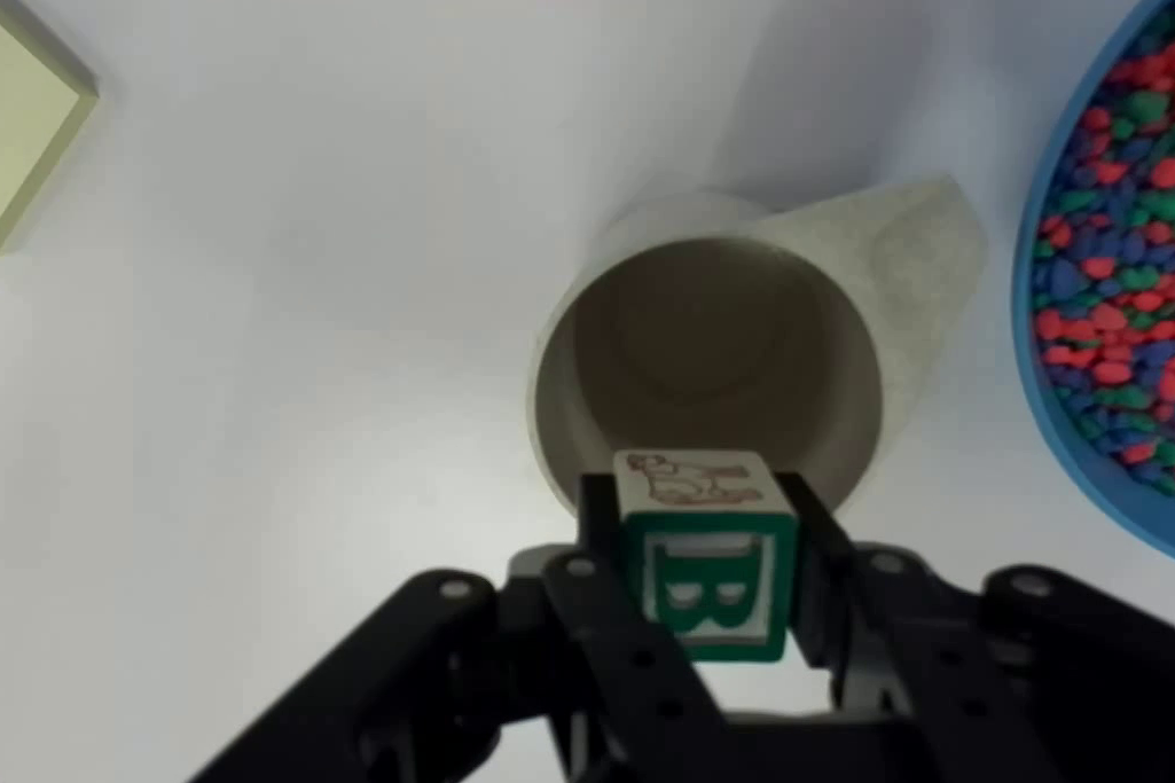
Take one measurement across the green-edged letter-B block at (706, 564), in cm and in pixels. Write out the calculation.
Physical size ≈ 4.2 cm
Edge pixels: (706, 451), (706, 660)
Size in the image = 660 − 451 = 209 px
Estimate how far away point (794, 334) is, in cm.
25.9
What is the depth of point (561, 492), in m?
0.180
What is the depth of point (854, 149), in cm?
25.1
